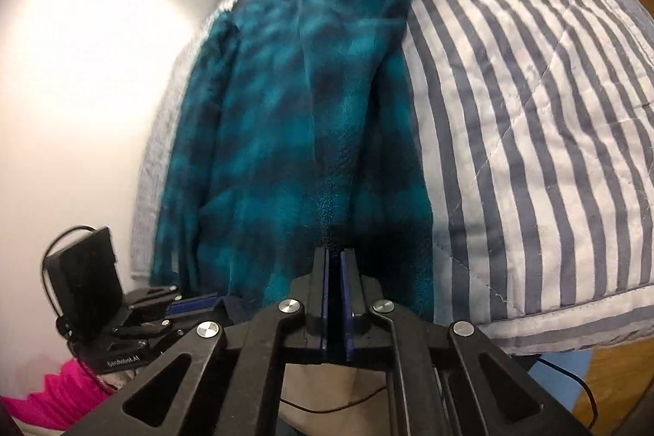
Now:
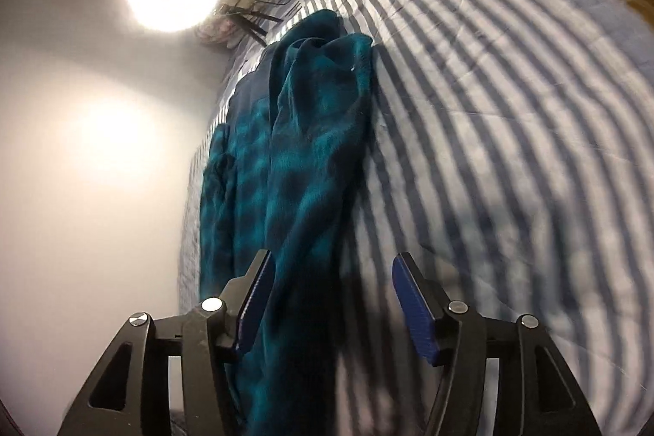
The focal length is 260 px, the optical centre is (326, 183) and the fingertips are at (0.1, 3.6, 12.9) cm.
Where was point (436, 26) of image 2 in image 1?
out of view
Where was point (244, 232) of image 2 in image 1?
[240, 85]
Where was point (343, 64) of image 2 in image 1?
out of view
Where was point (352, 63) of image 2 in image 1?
out of view
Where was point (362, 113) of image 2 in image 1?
out of view
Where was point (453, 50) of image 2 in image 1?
out of view
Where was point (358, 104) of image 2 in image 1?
out of view
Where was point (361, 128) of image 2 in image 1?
out of view
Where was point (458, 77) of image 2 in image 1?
out of view
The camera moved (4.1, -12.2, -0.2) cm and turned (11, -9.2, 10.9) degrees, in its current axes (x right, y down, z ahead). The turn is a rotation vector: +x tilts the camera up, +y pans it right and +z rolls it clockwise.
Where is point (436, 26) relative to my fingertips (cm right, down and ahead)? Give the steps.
Match in image 1: out of view, so can't triangulate
Estimated depth ≈ 20.2 cm
Right of the camera ≈ 10.7 cm
Down from the camera ≈ -15.2 cm
Offset = (right, down, depth) - fingertips = (10.7, -15.2, 20.2) - (0.1, 3.6, 12.9) = (10.6, -18.8, 7.3) cm
Between the fingers? no
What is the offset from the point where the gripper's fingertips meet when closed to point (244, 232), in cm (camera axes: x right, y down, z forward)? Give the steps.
Match in image 1: (240, 85)
Lens distortion: too large to triangulate
Estimated depth ≈ 35.2 cm
Right of the camera ≈ -11.7 cm
Down from the camera ≈ 6.9 cm
Offset = (right, down, depth) - fingertips = (-11.7, 6.9, 35.2) - (0.1, 3.6, 12.9) = (-11.8, 3.3, 22.3) cm
Between the fingers? no
